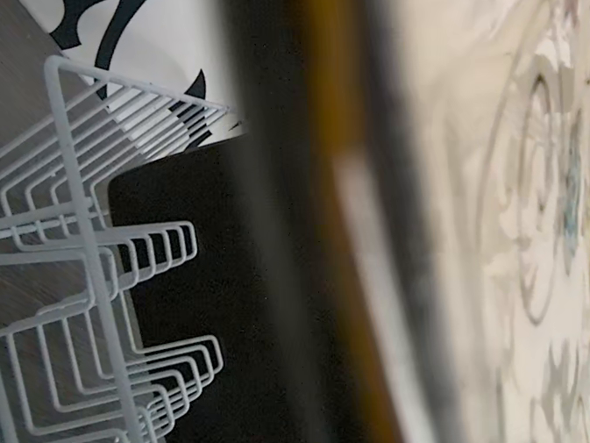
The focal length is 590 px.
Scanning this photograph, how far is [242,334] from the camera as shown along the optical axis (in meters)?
0.443

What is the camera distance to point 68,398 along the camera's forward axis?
0.425 m

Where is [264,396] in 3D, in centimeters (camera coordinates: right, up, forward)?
(-1.6, -11.4, 44.2)

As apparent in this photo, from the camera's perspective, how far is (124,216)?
1.554ft

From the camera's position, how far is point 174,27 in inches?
22.04

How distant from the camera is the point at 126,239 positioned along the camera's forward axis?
459 mm

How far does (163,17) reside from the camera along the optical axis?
54.8cm

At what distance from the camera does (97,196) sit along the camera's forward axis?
1.722ft

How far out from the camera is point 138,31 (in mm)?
557

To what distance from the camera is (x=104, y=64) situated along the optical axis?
582 millimetres
